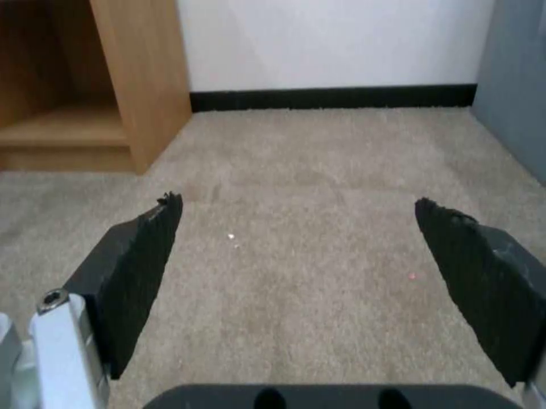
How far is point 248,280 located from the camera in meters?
0.404

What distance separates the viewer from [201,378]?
310 mm

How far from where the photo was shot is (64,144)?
0.644m

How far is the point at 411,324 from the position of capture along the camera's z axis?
33.9 centimetres

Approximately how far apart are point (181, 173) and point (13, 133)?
17.10 inches

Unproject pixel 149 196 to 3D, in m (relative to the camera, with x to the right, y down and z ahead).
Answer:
(-0.258, -0.014, 0.579)

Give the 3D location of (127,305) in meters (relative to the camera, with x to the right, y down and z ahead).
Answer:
(-0.043, 0.022, 0.081)

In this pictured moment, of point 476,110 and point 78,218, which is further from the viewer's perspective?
point 476,110

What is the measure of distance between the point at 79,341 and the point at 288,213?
45.3cm

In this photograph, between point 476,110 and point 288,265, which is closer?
point 288,265

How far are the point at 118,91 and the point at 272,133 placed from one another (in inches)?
14.60

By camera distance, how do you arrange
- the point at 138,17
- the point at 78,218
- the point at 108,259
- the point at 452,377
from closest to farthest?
1. the point at 108,259
2. the point at 452,377
3. the point at 78,218
4. the point at 138,17

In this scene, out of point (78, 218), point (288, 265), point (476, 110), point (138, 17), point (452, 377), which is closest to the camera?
point (452, 377)

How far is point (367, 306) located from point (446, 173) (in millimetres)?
347

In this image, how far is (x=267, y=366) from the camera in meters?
0.314

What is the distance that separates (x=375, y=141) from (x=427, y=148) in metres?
0.116

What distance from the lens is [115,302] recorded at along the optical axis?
7.7cm

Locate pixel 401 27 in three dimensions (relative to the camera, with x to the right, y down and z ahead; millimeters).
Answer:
(345, -362, 752)

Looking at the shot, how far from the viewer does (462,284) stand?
9.7 cm

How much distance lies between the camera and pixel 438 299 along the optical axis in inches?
14.22

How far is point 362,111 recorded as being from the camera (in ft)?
2.745

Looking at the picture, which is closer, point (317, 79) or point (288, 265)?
point (288, 265)

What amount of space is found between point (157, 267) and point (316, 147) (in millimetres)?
614
